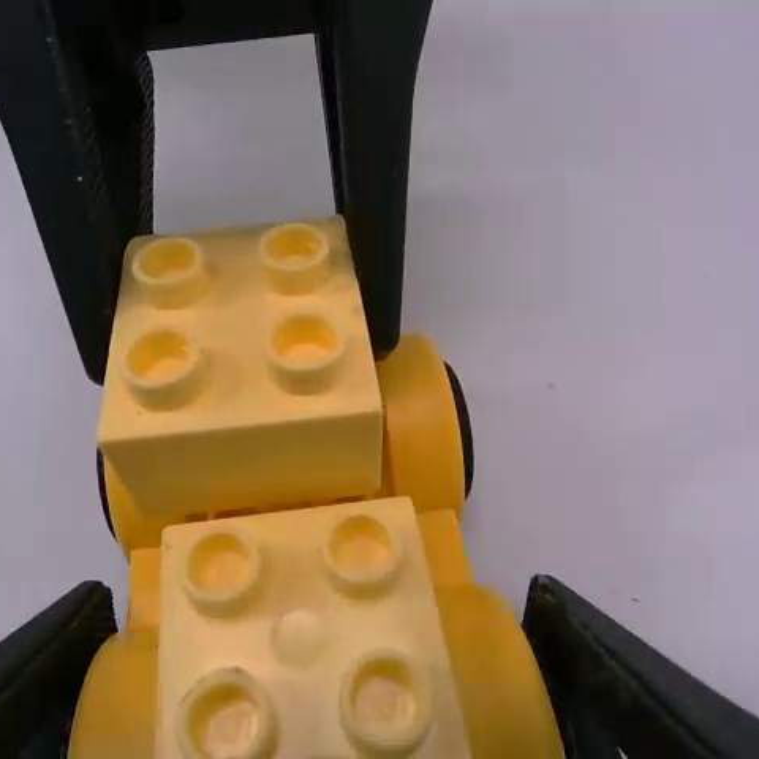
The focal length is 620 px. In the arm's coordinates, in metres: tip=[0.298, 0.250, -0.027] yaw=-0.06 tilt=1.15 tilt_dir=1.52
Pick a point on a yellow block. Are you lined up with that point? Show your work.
Yellow block: pixel (242, 402)
Spot straight below the gripper: (317, 614)
Error right in the image ≈ -0.007 m
Error up in the image ≈ 0.012 m
Image right, in the arm's axes = (cos(yaw), sin(yaw)) = (cos(-0.06), sin(-0.06)) = (0.998, -0.060)
Image up, in the arm's axes = (-sin(yaw), cos(yaw)) = (0.060, 0.998)
Move = error right · image right + error up · image up = -0.007 · (0.998, -0.060) + 0.012 · (0.060, 0.998) = (-0.006, 0.012) m
New position = tip + move = (0.298, 0.250) + (-0.006, 0.012) = (0.292, 0.262) m
Distance to move = √((-0.006)² + 0.012²) = 0.013 m
Lined up (within 0.02 m)? 0.013 < 0.02, so yes
